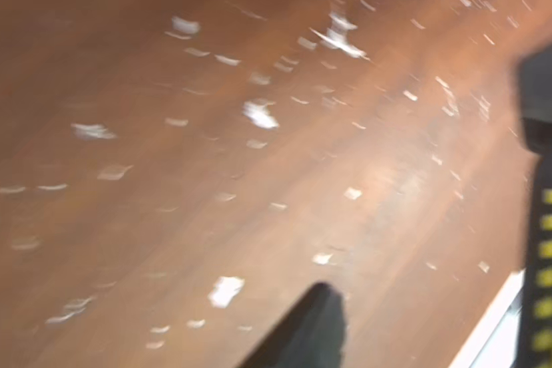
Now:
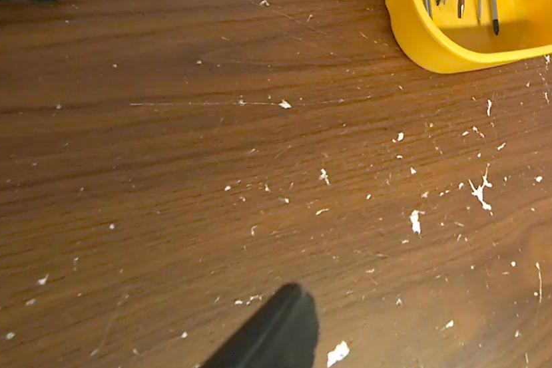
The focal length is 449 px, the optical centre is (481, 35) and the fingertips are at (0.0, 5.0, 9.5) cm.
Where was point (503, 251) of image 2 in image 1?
[394, 91]
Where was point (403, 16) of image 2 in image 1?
out of view
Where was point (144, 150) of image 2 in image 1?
out of view
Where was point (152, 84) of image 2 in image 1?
out of view
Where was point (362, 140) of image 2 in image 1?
[132, 61]
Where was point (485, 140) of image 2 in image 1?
out of view
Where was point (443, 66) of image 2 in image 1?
out of view
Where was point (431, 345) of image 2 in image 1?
[338, 224]
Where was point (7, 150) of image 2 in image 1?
out of view
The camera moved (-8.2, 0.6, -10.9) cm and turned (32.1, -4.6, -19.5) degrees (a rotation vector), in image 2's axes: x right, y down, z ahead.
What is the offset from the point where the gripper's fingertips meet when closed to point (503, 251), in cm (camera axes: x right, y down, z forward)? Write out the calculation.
Same point in image 1: (394, 91)
Lens distortion: small
Corrected for the turn = (394, 91) rotated by (-32.1, 4.6, 19.5) degrees = (348, 352)
Parallax in x = 348 - 503 = -155 px
Pixels from centre = 348 - 481 = -133 px
Depth = (focal length * move right - pixels from centre * move ahead) / parallax = (449 * (-8.2) - (-133) * (-10.9)) / (-155) = (-3681.8 - 1449.7) / (-155) = -5131.5 / (-155) = 33.1 cm
Right of the camera ≈ 1.6 cm
Down from the camera ≈ 14.8 cm
Offset = (right, down, depth) - fingertips = (1.6, 14.8, 33.1) - (0.0, 5.0, 9.5) = (1.6, 9.8, 23.6) cm
Between the fingers? no
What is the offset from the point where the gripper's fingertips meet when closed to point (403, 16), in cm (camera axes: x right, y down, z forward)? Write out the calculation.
Same point in image 1: out of view, so can't triangulate
Depth ≈ 31.7 cm
Right of the camera = (x - centre x) * depth / focal length = (403 - 481) * 31.7 / 449 = -5.5 cm
Down from the camera = (y - centre y) * depth / focal length = (16 - 35) * 31.7 / 449 = -1.3 cm
Offset = (right, down, depth) - fingertips = (-5.5, -1.3, 31.7) - (0.0, 5.0, 9.5) = (-5.5, -6.3, 22.2) cm
Between the fingers? no
